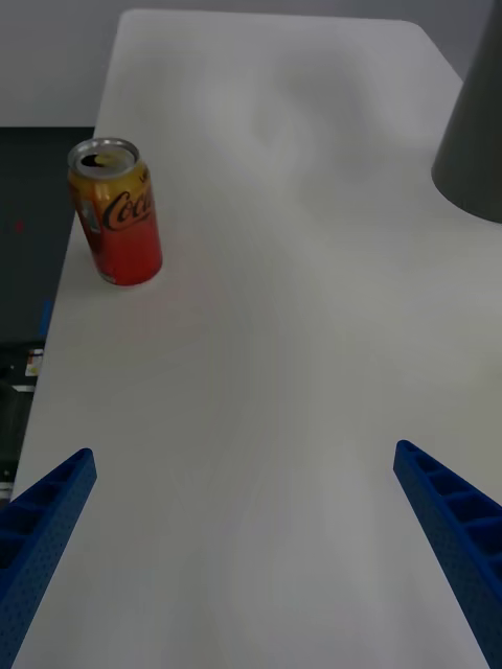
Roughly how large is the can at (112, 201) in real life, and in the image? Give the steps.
Actual size ~ 12.5 cm
Endpoints: (103, 140), (125, 286)
Apparent size = sqrt((125 - 103)**2 + (286 - 140)**2) = 148 px
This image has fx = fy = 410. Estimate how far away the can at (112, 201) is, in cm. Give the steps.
Distance from the camera = focal length * actual size / apparent size = 410 * 12.5 / 148 = 34.6 cm
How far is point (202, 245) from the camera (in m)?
0.432
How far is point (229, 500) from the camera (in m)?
0.290
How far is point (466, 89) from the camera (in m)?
0.464
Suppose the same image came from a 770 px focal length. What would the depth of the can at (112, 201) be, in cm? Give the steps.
Distance from the camera = focal length * actual size / apparent size = 770 * 12.5 / 148 = 65.0 cm
